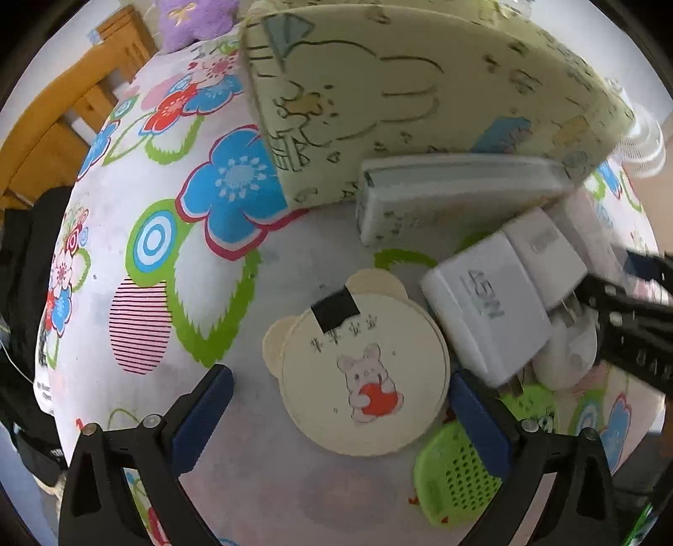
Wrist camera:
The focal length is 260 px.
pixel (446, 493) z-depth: 8.3 cm
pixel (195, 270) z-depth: 10.6 cm
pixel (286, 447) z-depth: 9.2 cm
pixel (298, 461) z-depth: 9.1 cm
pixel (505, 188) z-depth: 7.9 cm
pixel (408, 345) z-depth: 9.4 cm
